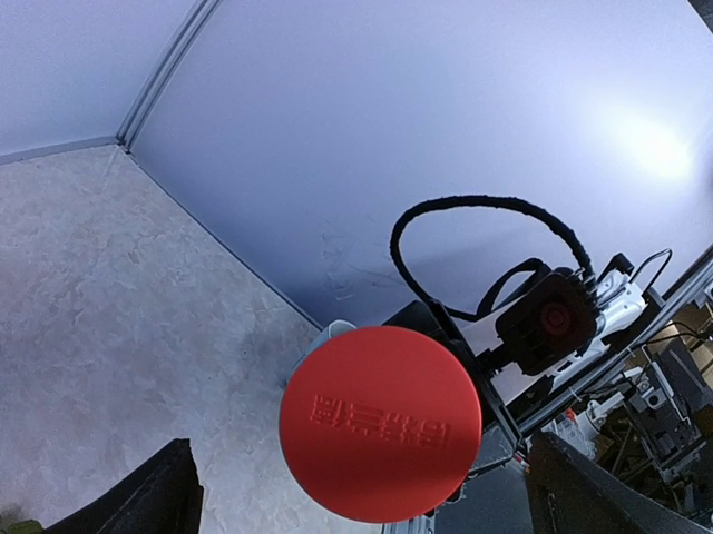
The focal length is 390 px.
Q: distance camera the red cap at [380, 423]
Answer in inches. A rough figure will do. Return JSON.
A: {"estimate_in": 4}
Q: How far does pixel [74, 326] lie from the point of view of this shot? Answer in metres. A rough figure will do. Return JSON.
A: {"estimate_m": 0.34}
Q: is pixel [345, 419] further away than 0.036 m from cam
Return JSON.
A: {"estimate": true}
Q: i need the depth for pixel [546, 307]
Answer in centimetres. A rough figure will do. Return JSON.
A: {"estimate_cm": 16}
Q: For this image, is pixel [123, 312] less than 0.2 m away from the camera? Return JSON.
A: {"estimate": false}
